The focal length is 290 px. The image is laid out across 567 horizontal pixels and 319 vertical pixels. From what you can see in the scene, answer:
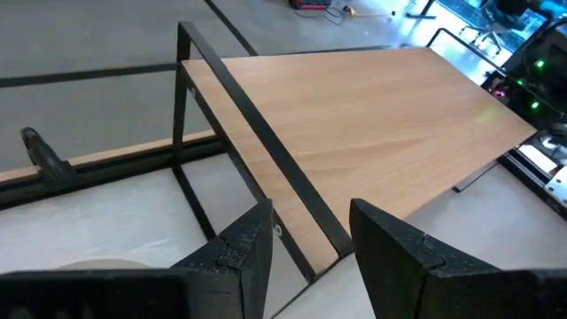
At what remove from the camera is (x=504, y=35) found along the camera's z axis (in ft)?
10.61

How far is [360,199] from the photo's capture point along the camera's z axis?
106 mm

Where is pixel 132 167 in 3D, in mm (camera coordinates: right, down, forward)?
(-177, 6, 328)

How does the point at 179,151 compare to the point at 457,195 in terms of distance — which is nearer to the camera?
the point at 179,151

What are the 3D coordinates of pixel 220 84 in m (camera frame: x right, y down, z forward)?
(-0.054, -0.063, 0.233)

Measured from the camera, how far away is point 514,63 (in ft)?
1.46

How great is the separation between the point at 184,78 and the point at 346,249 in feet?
0.63

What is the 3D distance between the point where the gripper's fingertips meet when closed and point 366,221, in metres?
0.03

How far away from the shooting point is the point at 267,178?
0.19m

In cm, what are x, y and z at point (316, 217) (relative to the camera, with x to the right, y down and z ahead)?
(1.6, 2.8, 14.6)

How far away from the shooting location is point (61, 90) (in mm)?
1284

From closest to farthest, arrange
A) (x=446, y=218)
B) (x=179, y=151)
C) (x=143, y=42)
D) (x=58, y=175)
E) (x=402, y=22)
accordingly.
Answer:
(x=58, y=175) < (x=179, y=151) < (x=446, y=218) < (x=143, y=42) < (x=402, y=22)

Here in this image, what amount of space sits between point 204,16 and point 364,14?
209.2 cm

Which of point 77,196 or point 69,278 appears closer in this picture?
point 69,278

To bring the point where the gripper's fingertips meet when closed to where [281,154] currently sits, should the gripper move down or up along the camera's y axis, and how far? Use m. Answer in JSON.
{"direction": "up", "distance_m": 0.024}

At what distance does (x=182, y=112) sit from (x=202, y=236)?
135mm

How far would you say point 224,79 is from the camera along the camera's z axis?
0.19 meters

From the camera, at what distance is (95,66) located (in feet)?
4.76

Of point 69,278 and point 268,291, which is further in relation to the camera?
point 268,291

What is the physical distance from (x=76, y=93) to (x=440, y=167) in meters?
1.55

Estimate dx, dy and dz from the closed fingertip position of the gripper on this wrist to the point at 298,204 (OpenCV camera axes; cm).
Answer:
(-0.2, 0.8, 7.8)

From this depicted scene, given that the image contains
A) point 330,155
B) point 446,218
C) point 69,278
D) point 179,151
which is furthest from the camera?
point 446,218

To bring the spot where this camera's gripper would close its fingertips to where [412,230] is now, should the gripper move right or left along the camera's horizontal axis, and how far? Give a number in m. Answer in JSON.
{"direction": "right", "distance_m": 0.024}

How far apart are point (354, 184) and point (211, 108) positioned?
123mm

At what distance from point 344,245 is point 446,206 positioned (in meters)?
0.41

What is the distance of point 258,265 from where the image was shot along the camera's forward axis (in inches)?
2.95

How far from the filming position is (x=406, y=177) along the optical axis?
244 millimetres
